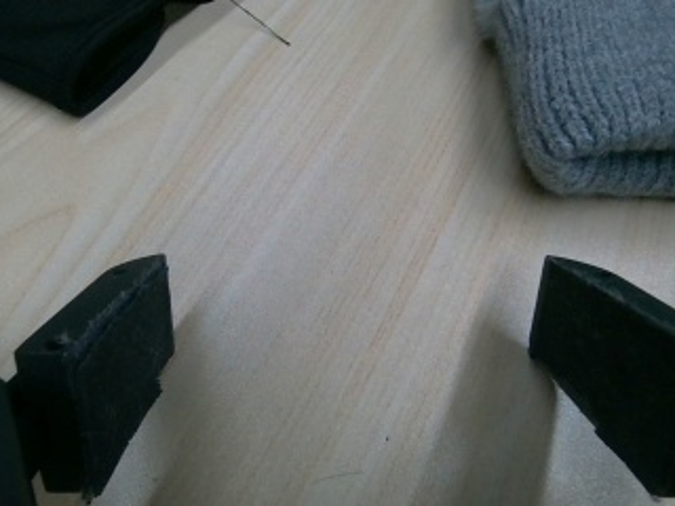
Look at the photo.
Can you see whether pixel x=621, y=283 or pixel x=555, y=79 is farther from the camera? Pixel x=555, y=79.
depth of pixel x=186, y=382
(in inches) Approximately 3.9 in.
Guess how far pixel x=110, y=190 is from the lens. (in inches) Approximately 4.8 in.
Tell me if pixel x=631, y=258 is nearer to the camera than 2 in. No.
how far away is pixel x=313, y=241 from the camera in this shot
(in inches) Approximately 4.6 in.
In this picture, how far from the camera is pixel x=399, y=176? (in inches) Approximately 5.1 in.
